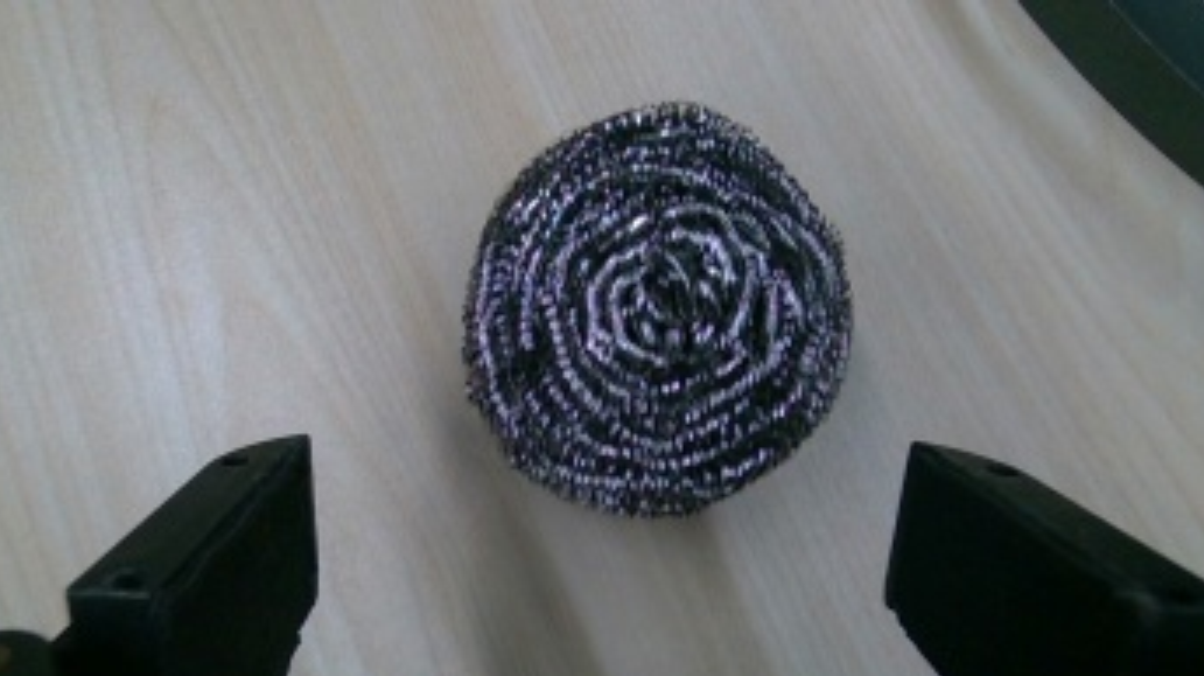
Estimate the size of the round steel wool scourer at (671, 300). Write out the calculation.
Physical span ≈ 5.7 cm
Edges: (489, 422), (812, 206)
Apparent span = √((812 - 489)² + (422 - 206)²) = 389 px
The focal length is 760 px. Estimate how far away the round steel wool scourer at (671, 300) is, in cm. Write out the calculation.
Distance = focal length · physical span / apparent span = 760 · 5.7 / 389 = 11.1 cm
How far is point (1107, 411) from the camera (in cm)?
14.1
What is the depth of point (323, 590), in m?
0.140
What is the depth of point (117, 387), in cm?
14.4
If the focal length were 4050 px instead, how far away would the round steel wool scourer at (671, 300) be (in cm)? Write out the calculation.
Distance = focal length · physical span / apparent span = 4050 · 5.7 / 389 = 59.3 cm
